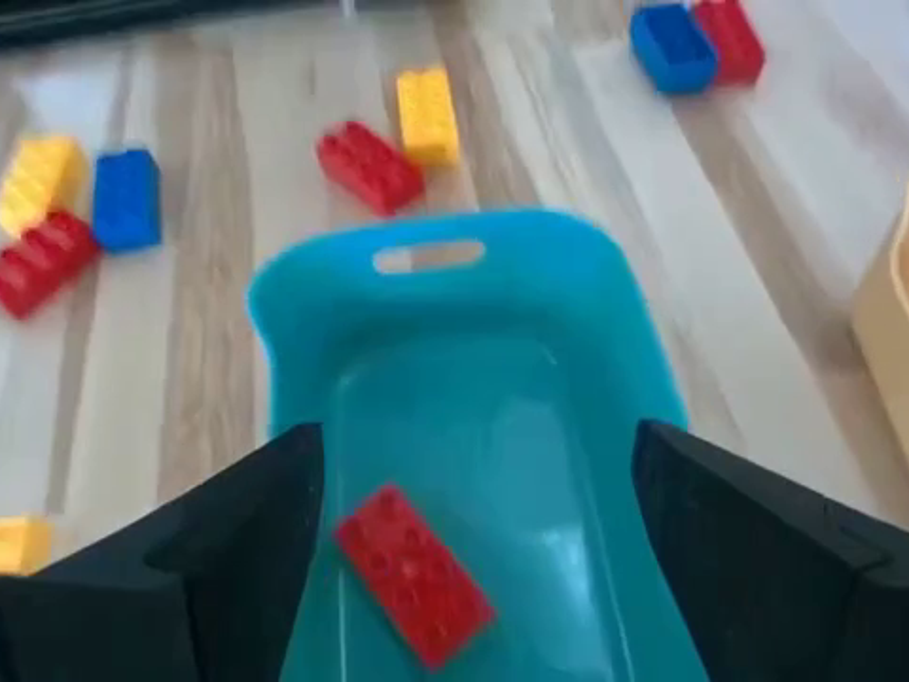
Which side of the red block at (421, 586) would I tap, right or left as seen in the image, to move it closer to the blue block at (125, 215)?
right

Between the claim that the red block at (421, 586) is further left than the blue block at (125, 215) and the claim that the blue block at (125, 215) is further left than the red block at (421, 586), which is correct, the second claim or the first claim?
the second claim

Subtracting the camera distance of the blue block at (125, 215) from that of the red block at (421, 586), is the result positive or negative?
negative

